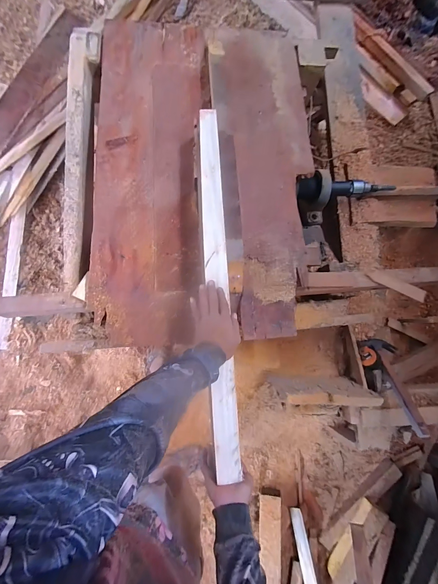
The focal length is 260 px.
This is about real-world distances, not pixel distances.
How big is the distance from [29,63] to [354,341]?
2065mm

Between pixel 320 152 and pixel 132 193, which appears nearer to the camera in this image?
pixel 132 193

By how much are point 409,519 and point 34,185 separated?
7.311 feet

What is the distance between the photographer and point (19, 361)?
1143mm

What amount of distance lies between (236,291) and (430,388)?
0.79 meters

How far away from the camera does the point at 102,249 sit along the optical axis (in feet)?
2.32

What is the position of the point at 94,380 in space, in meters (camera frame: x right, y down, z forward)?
(-0.557, 0.397, 1.173)

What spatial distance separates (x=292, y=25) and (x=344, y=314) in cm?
193.1

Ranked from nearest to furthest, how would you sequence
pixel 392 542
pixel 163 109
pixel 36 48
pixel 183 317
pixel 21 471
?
1. pixel 21 471
2. pixel 183 317
3. pixel 163 109
4. pixel 392 542
5. pixel 36 48

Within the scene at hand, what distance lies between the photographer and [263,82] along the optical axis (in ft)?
2.92

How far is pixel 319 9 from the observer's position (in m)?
1.15

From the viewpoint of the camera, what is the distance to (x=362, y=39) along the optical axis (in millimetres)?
1468

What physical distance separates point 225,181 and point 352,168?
640mm

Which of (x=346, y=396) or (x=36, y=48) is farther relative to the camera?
(x=36, y=48)

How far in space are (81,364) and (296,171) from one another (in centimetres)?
116.6

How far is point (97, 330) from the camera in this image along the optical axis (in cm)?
75.4

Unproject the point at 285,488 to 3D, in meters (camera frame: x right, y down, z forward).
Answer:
(0.285, 0.841, 1.119)

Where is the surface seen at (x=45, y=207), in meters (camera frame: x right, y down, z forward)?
(-0.875, -0.427, 1.316)

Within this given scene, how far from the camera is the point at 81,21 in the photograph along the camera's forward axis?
157.2cm

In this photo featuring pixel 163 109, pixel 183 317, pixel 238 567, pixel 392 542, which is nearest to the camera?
pixel 238 567

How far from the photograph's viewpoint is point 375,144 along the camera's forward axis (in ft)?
4.64

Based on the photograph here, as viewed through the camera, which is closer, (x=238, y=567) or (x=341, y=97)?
(x=238, y=567)

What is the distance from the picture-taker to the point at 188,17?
1.73 meters
